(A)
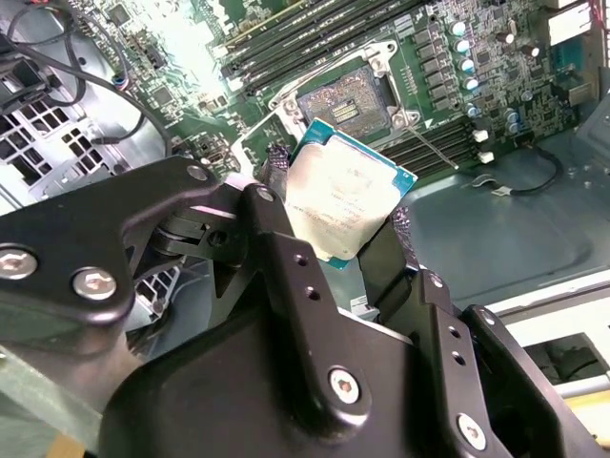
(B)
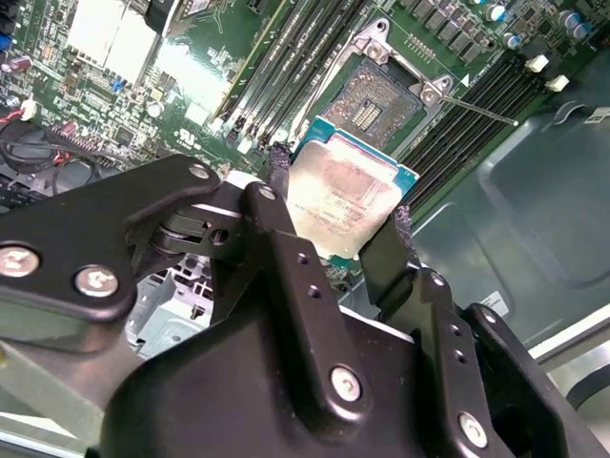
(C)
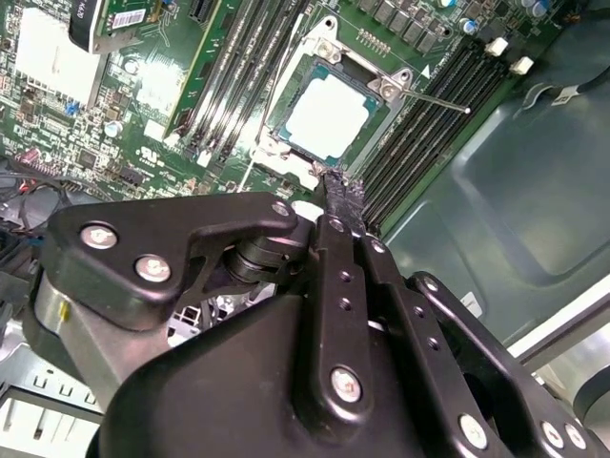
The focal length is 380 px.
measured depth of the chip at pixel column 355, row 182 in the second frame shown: 5.4 inches
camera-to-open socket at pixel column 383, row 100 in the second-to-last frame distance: 9.8 inches
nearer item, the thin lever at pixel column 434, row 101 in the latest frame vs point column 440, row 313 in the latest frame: point column 440, row 313 in the latest frame
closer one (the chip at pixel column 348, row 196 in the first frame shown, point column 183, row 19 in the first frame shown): the chip at pixel column 348, row 196 in the first frame shown
